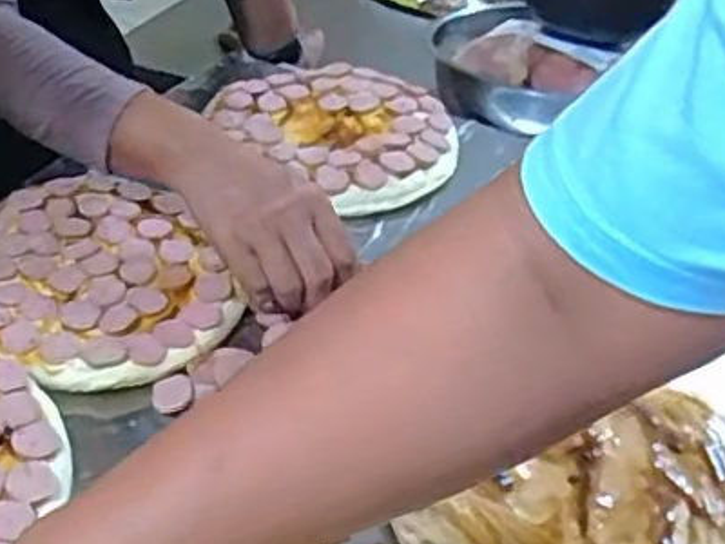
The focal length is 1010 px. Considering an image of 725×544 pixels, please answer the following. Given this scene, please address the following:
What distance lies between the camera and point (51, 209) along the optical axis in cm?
69.1

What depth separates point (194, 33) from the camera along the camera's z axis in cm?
127.3

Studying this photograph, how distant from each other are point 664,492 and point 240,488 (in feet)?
0.94

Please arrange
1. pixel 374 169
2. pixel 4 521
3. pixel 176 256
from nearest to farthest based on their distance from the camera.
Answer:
pixel 4 521 < pixel 176 256 < pixel 374 169

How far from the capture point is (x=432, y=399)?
0.35 meters

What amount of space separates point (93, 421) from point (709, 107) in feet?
1.37

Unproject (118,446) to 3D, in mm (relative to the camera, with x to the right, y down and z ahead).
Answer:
(-140, 101, 575)

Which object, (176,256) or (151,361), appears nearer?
(151,361)

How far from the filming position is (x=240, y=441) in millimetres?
351

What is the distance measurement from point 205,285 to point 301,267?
0.08 meters

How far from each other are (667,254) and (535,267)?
0.05 m

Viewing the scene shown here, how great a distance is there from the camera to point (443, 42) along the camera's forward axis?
1066mm

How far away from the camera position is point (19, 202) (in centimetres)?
69.2

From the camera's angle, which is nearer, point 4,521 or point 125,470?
point 125,470

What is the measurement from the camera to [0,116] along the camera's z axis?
69.4 centimetres

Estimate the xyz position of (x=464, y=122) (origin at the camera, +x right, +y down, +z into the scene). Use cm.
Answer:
(8.5, -12.7, 88.7)

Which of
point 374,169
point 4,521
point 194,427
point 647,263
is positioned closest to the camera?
point 647,263

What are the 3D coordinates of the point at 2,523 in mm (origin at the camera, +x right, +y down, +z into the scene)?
(-179, 126, 489)

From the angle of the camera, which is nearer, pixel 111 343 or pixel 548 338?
pixel 548 338

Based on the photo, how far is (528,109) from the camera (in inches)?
37.01

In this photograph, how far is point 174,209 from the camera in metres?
0.71

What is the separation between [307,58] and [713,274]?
0.81 metres

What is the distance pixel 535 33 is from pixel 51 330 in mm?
549
